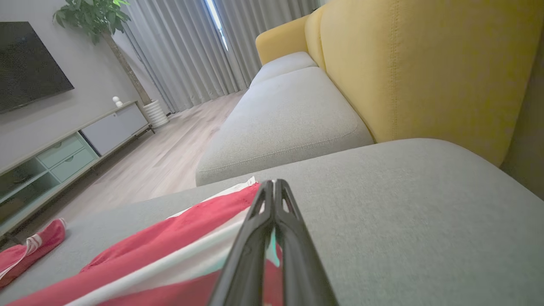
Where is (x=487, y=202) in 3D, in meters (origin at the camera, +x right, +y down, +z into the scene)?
(0.261, 0.039, 0.243)

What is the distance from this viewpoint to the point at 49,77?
2029mm

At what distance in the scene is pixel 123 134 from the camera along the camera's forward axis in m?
2.469

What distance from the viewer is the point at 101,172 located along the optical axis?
7.342 feet

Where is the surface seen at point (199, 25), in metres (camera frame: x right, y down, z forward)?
(-1.117, -2.212, 3.144)

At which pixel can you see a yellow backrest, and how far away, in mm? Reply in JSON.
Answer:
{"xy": [425, 72], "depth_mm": 415}

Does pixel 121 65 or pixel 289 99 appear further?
pixel 121 65

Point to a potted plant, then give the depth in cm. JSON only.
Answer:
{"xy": [91, 12], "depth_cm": 240.2}

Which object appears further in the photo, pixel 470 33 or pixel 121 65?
pixel 121 65

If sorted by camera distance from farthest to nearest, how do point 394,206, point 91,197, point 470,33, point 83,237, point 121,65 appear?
point 121,65 > point 91,197 > point 83,237 > point 470,33 > point 394,206

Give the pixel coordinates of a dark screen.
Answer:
(26,63)

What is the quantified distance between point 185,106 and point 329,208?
4090 millimetres

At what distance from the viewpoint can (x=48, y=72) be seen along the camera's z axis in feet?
6.652

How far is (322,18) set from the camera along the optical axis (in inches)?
47.04

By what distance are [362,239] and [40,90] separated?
9.996ft

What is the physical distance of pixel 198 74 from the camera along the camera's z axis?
3.525m

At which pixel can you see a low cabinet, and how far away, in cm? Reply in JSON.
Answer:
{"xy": [64, 153], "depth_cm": 182.9}

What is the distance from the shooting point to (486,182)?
0.886 feet

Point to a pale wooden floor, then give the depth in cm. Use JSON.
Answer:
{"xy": [169, 157], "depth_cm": 194.0}

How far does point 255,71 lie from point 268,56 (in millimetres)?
930

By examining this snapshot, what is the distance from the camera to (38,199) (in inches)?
64.20

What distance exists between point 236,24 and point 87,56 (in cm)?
203.9
